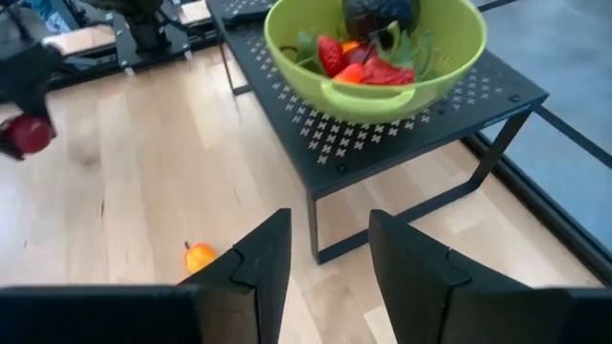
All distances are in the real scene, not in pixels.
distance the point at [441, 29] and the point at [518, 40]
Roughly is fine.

The straight-line distance between the point at [441, 29] and the point at [518, 40] is 2246 millimetres.

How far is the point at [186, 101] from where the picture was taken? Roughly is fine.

From the look of it, the point at [186, 101] is 508 millimetres from the camera.

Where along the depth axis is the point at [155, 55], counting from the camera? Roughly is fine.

The point at [155, 55] sits 548 millimetres from the camera.

